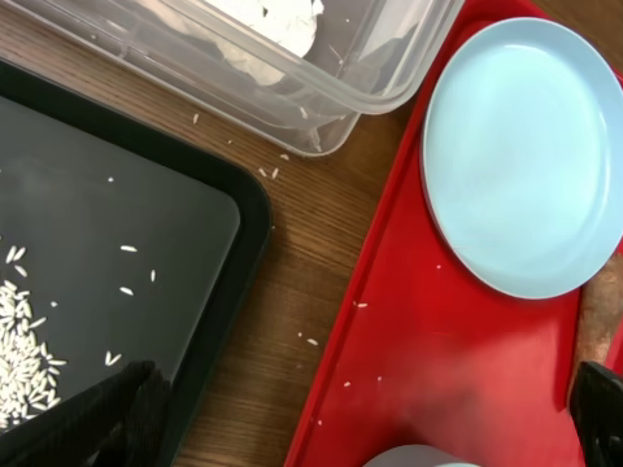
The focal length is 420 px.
- Is the gap between the fingertips and the black tray at <149, 221> smaller than 100 mm? Yes or no?
- No.
- Is the gap between the fingertips and the red tray at <395, 324> smaller than 70 mm? Yes or no?
- No.
